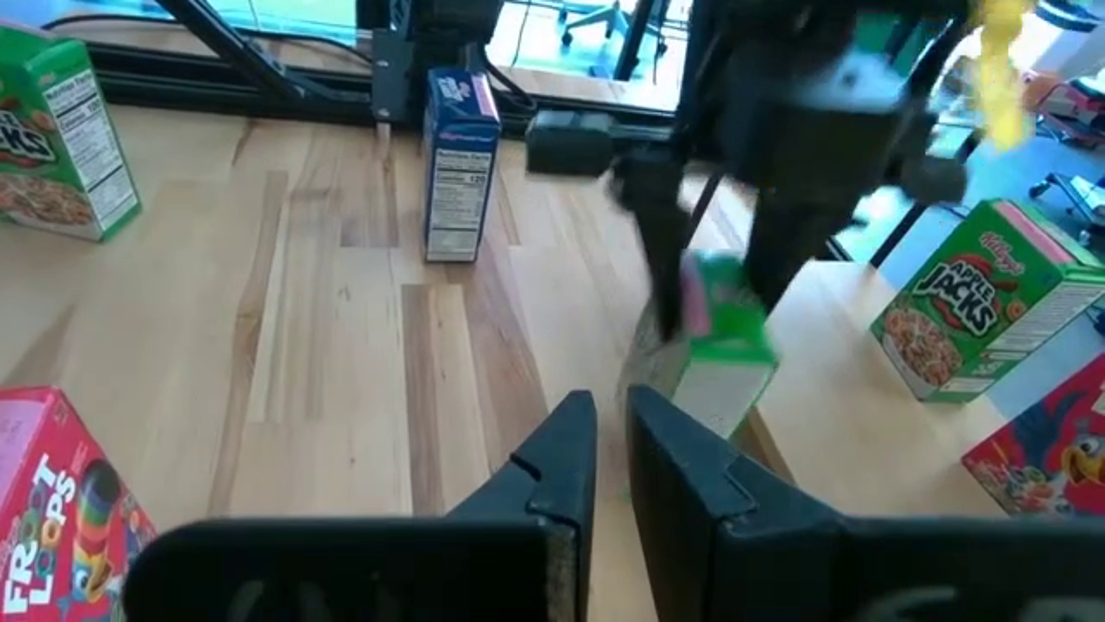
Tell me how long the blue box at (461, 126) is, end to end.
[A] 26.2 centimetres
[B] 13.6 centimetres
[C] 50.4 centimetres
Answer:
[B]
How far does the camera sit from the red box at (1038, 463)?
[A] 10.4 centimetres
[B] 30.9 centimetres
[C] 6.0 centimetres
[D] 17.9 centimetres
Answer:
[B]
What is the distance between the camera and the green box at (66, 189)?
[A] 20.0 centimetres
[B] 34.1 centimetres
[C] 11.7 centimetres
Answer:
[B]
